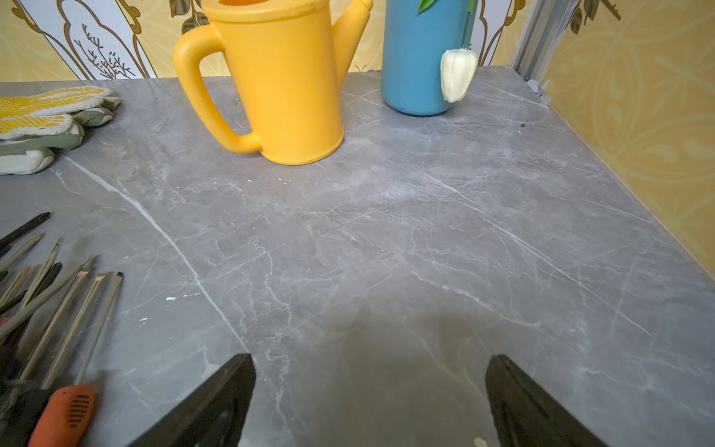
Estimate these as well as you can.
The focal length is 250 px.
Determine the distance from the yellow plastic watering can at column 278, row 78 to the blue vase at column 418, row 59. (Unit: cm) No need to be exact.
15 centimeters
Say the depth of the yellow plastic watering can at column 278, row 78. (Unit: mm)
199 millimeters
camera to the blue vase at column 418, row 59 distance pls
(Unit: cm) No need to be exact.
26 centimeters
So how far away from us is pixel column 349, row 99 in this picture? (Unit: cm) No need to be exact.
34 centimeters
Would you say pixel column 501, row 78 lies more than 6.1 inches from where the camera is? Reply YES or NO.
YES
